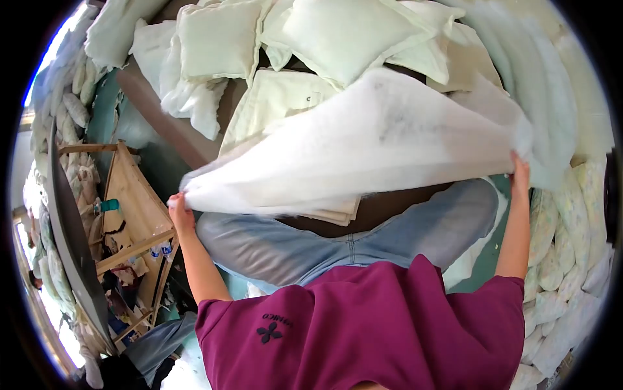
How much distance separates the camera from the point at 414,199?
1.719 feet

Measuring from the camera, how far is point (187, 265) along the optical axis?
0.40 meters

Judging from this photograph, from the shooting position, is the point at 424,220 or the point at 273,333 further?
the point at 424,220

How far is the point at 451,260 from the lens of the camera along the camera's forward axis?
0.42 m

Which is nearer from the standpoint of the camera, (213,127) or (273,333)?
(273,333)

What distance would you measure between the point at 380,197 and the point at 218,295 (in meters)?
0.49

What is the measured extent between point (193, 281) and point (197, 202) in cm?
19.9

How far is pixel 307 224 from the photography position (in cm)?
57.3

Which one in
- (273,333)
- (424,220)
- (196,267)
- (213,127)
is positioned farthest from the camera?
(213,127)

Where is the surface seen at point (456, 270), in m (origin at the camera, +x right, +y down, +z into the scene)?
(0.812, 0.410, 0.881)

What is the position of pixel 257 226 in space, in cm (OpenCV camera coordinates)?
(-15.8, 7.6, 52.1)

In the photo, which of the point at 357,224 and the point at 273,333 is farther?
the point at 357,224

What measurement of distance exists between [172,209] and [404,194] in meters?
0.64

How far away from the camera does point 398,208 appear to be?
53.5 cm

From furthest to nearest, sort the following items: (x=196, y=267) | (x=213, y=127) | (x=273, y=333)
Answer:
(x=213, y=127), (x=196, y=267), (x=273, y=333)

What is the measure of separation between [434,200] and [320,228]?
33.8 centimetres

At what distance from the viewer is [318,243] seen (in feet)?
1.69

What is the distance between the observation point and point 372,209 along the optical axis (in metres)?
0.54

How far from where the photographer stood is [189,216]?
456mm

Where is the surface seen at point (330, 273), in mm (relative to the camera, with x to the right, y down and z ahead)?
(33, 159, 407)

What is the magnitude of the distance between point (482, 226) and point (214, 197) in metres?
0.69

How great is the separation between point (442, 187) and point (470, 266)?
748mm

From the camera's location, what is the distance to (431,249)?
43.0 centimetres
